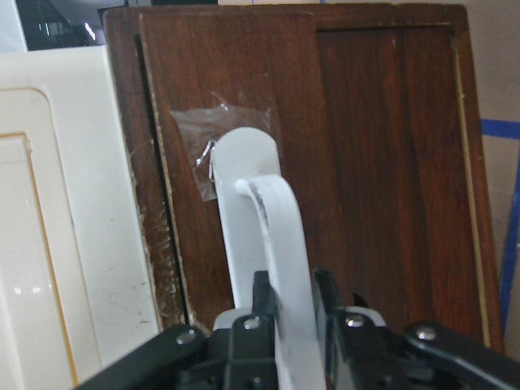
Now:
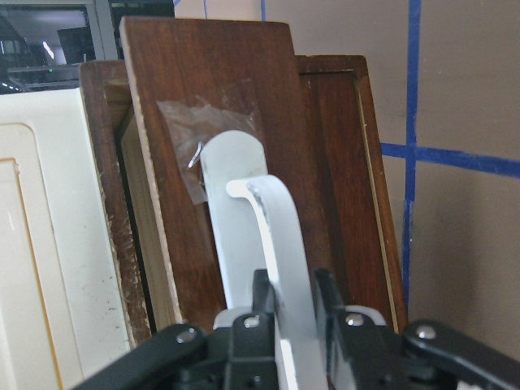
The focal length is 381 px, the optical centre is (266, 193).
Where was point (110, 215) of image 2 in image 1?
[143, 207]
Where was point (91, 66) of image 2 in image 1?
[119, 14]
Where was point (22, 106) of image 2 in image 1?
[34, 66]
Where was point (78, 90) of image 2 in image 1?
[104, 47]
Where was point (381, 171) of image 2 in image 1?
[480, 155]
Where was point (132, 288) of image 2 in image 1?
[168, 298]
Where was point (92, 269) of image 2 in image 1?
[120, 273]
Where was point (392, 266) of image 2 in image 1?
[488, 275]
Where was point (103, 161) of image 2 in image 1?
[134, 137]
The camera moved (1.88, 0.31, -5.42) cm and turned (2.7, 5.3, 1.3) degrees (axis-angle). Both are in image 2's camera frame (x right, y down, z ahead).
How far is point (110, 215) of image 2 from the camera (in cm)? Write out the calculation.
In image 1: (143, 207)
Lens distortion: small
Without the rotation = (143, 207) rotated by (-2.7, -5.3, -1.3) degrees = (103, 229)
Disparity in y = 229 - 215 = 14 px
Pixels from centre = 229 - 193 = 36 px
Depth = (focal length * move down - pixels from centre * move ahead) / disparity = (381 * 0.31 - 36 * (-5.42)) / 14 = (118.11 - (-195.12)) / 14 = 313.23 / 14 = 22.4 cm
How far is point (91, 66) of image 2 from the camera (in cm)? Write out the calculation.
In image 1: (119, 14)
Lens distortion: small
Without the rotation = (119, 14) rotated by (-2.7, -5.3, -1.3) degrees = (77, 32)
Disparity in y = 32 - 66 = -34 px
Pixels from centre = 32 - 193 = -161 px
Depth = (focal length * move down - pixels from centre * move ahead) / disparity = (381 * 0.31 - (-161) * (-5.42)) / (-34) = (118.11 - 872.62) / (-34) = -754.51 / (-34) = 22.2 cm
